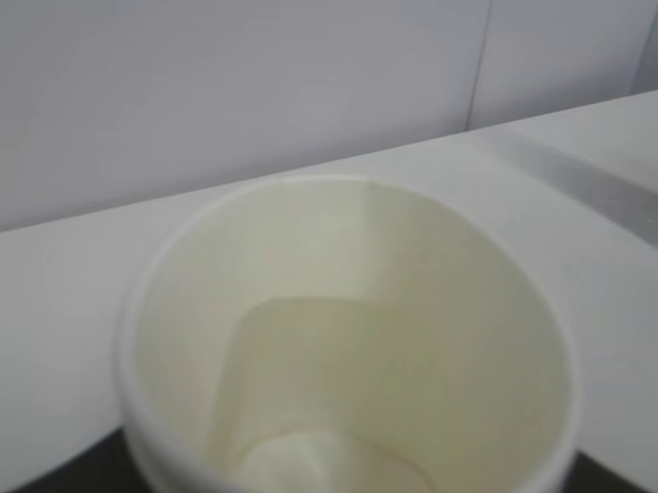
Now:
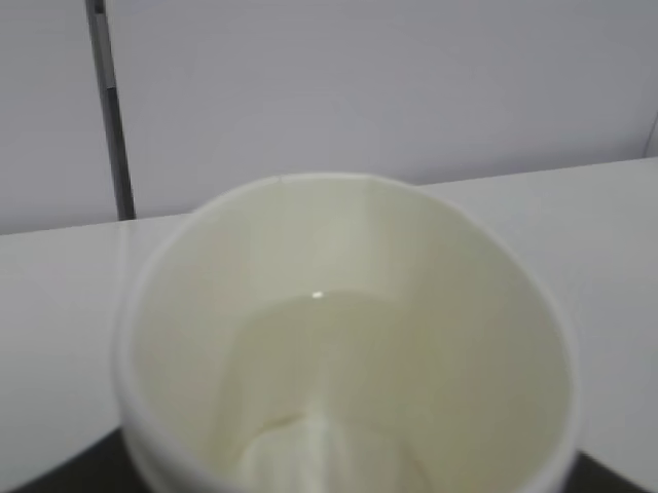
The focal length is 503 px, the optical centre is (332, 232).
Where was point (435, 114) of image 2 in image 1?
[269, 74]
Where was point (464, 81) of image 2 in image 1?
[294, 38]
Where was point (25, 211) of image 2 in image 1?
out of view
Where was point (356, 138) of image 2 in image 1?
[185, 104]
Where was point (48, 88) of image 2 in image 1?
out of view
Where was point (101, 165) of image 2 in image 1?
out of view
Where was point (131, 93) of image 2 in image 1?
out of view
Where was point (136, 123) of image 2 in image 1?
out of view
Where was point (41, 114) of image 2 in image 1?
out of view
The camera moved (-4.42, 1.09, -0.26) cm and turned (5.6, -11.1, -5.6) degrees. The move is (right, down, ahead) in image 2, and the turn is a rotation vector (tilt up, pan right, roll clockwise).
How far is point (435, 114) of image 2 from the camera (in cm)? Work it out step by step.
Same point in image 1: (269, 74)
Lens distortion: small
Corrected for the turn = (269, 74) rotated by (-5.6, 11.1, 5.6) degrees = (380, 126)
Parallax in x = 380 - 435 = -55 px
Pixels from centre = 380 - 332 = 48 px
Depth = (focal length · move right - pixels from centre · move ahead) / parallax = (503 · (-4.42) - 48 · (-0.26)) / (-55) = (-2223.26 - (-12.48)) / (-55) = -2210.78 / (-55) = 40.2 cm
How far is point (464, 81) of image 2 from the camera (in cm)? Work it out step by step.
Same point in image 1: (294, 38)
Lens distortion: small
Corrected for the turn = (294, 38) rotated by (-5.6, 11.1, 5.6) degrees = (408, 93)
Parallax in x = 408 - 464 = -56 px
Pixels from centre = 408 - 332 = 76 px
Depth = (focal length · move right - pixels from centre · move ahead) / parallax = (503 · (-4.42) - 76 · (-0.26)) / (-56) = (-2223.26 - (-19.76)) / (-56) = -2203.5 / (-56) = 39.3 cm
